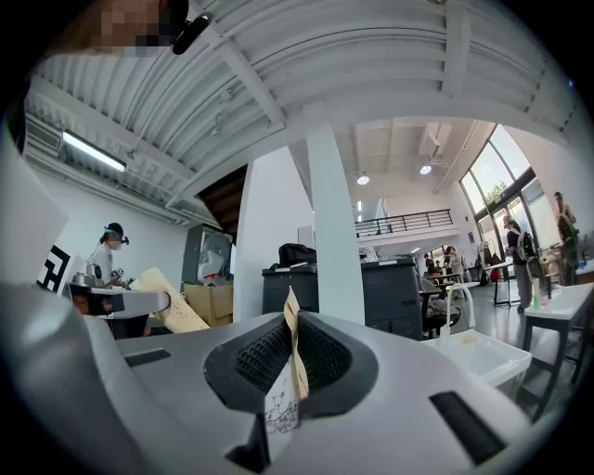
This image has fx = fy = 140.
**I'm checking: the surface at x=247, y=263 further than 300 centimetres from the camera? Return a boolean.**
False

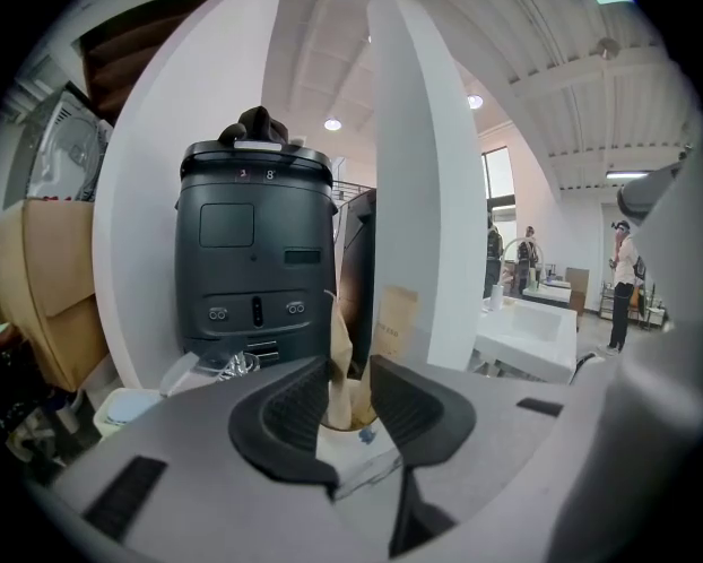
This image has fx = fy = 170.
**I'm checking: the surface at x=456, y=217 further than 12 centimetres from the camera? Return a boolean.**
True

